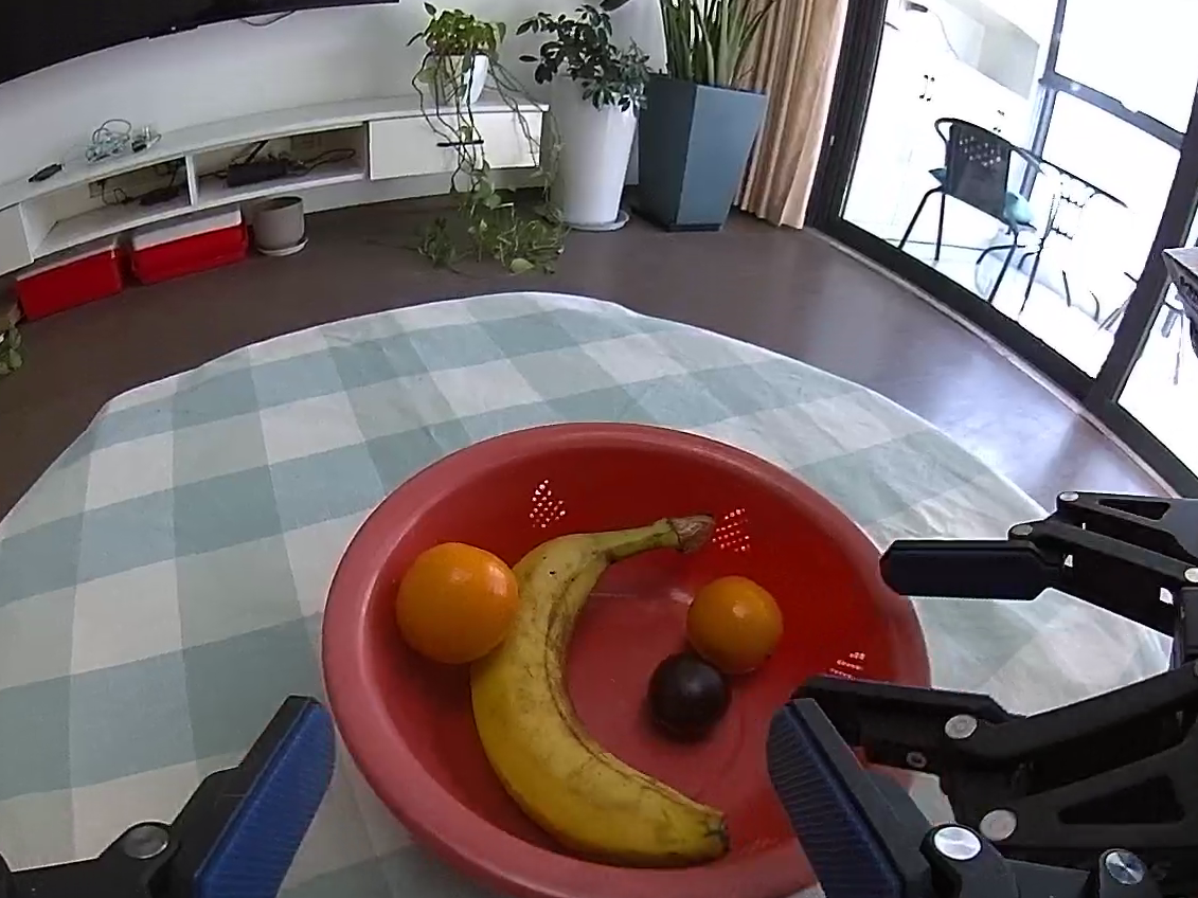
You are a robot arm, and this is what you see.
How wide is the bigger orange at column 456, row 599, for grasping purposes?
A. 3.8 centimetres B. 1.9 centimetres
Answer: A
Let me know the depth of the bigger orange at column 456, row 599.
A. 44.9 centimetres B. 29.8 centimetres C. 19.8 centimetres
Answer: C
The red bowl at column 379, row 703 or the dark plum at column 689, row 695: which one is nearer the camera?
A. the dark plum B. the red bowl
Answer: B
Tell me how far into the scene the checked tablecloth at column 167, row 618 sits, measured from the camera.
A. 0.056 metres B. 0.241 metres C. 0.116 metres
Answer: B
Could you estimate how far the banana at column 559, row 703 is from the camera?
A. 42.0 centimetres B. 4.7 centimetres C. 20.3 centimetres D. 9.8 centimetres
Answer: C
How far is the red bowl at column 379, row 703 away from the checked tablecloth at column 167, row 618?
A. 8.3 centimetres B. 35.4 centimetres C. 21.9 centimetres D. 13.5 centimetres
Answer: D
